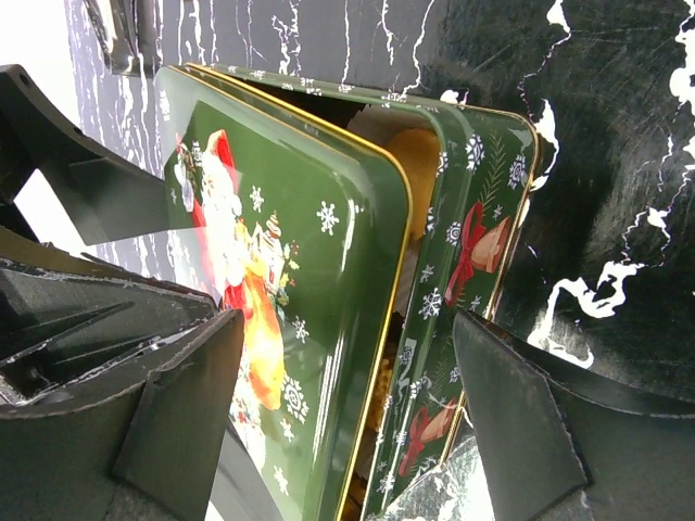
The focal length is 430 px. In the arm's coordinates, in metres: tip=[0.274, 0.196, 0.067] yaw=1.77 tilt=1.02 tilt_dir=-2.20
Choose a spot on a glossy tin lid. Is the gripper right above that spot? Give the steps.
Glossy tin lid: pixel (295, 205)
Where the gripper would land: (346, 320)
Gap right in the picture ≈ 0.005 m, after correcting for the viewing angle (in raw pixels, the point is left of the landing spot)
Gap up in the picture ≈ 0.041 m
Picture right, in the arm's axes = (cos(yaw), sin(yaw)) = (cos(1.77), sin(1.77)) = (-0.198, 0.980)
Picture up, in the arm's axes = (-sin(yaw), cos(yaw)) = (-0.980, -0.198)
Move = gap right * picture right + gap up * picture up = 0.005 * (-0.198, 0.980) + 0.041 * (-0.980, -0.198) = (-0.041, -0.003) m
Goal = tip + move = (0.274, 0.196) + (-0.041, -0.003) = (0.233, 0.193) m
Length of the move = sqrt((-0.041)^2 + (-0.003)^2) = 0.041 m
Lined up (within 0.02 m)? 0.041 >= 0.02, so no
